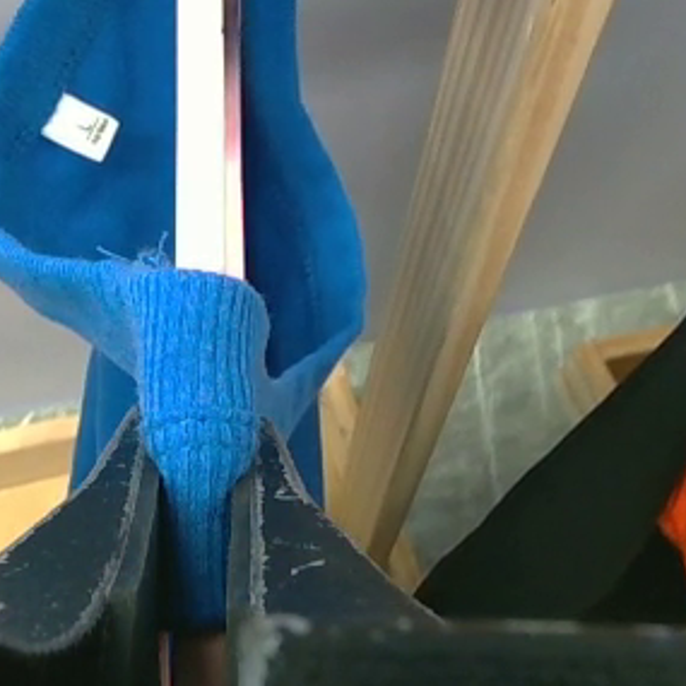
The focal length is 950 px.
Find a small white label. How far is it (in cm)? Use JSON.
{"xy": [80, 128], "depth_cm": 20.0}
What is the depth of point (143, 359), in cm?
11.8
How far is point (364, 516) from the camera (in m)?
0.51
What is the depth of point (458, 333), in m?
0.34
